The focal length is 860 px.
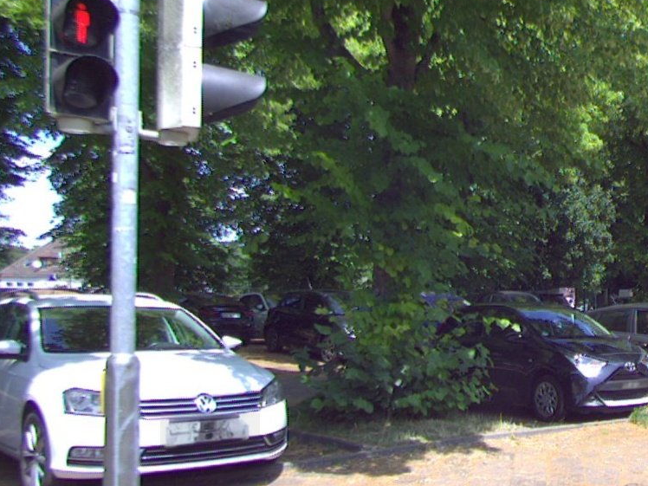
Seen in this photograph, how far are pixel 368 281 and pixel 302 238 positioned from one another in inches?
34.2

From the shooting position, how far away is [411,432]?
787 cm

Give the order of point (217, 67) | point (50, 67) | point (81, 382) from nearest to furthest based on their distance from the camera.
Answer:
1. point (50, 67)
2. point (217, 67)
3. point (81, 382)

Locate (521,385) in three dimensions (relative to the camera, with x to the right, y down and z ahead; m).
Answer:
(2.48, 1.72, 10.54)

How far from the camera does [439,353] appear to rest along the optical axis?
810 centimetres

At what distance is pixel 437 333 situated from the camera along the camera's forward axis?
928 cm

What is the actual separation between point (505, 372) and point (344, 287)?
2976mm

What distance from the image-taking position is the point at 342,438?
8.07m

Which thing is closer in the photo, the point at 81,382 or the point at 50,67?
the point at 50,67

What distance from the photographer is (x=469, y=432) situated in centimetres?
797

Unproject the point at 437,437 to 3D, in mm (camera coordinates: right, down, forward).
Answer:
(1039, 1708, 7752)

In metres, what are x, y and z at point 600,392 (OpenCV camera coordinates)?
(3.25, 1.69, 9.70)

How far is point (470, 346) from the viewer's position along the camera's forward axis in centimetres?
844

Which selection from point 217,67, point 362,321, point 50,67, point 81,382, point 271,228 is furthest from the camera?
point 271,228

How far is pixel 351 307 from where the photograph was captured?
28.9 ft

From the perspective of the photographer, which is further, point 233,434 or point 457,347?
point 457,347

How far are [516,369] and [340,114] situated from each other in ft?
13.6

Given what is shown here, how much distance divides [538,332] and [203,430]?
5.50 metres

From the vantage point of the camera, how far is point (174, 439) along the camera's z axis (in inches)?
238

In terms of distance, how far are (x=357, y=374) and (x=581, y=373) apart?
3077 mm

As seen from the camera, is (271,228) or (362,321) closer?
(362,321)

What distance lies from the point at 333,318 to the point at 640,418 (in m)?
3.49

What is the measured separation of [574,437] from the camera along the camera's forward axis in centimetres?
805
